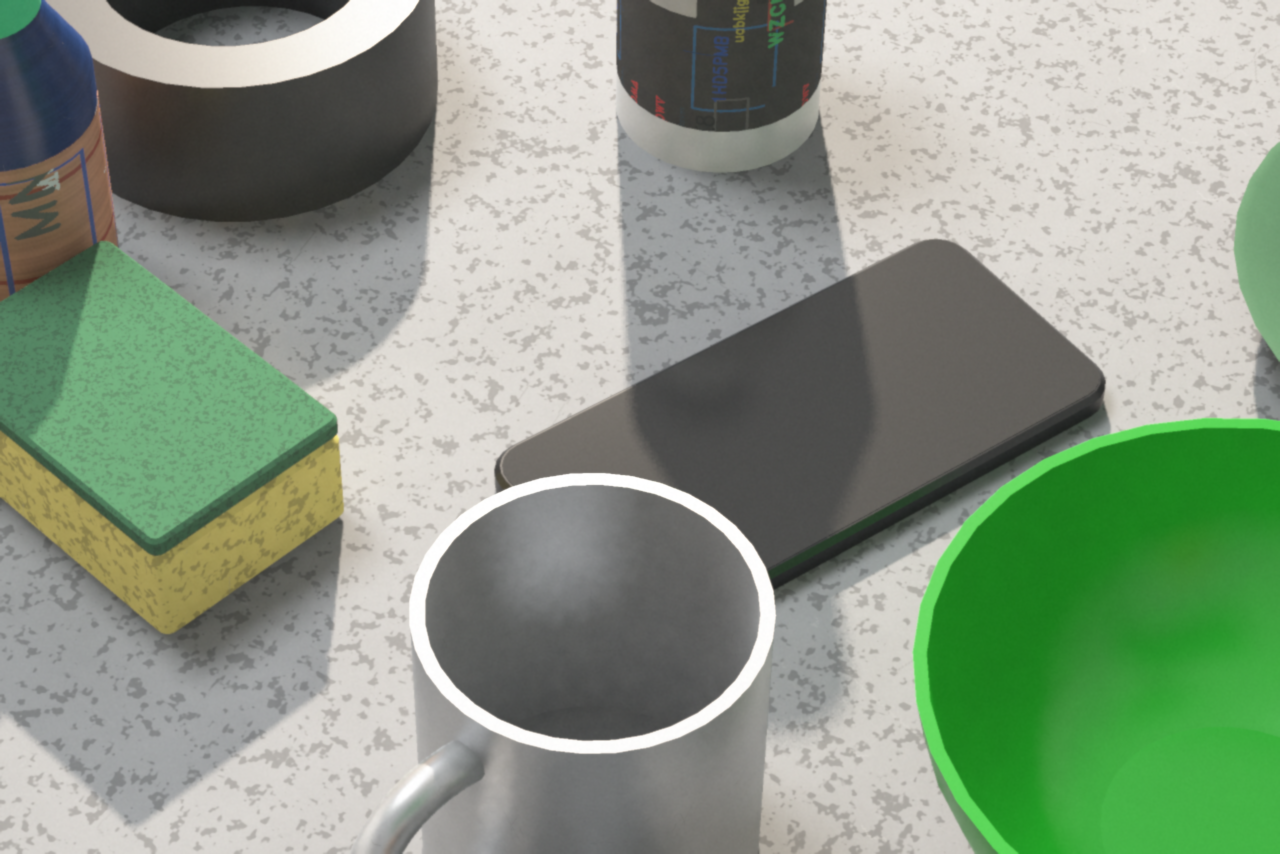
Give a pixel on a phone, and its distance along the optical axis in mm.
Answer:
(838,408), 822 mm

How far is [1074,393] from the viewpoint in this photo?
82.7cm

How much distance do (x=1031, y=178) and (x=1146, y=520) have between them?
0.543 ft

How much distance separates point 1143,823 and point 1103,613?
0.05m

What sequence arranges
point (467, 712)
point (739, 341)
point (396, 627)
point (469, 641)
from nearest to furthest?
point (467, 712), point (469, 641), point (396, 627), point (739, 341)

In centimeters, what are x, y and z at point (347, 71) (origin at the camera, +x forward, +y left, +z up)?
(85.5, 7.8, 9.4)

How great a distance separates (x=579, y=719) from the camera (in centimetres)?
75.7

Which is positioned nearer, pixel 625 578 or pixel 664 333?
pixel 625 578

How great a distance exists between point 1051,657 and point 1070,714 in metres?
0.01

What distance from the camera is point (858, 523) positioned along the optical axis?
0.80 m

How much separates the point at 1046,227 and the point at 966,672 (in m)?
0.19

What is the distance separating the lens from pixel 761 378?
2.721ft

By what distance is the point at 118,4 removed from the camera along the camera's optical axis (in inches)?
35.84

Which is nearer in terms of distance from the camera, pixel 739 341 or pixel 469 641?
pixel 469 641

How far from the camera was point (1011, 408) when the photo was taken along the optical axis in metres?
0.82

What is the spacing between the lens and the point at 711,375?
830mm

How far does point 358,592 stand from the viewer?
0.79 meters

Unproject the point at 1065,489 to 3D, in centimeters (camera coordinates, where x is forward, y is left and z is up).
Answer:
(74.5, -9.8, -1.4)
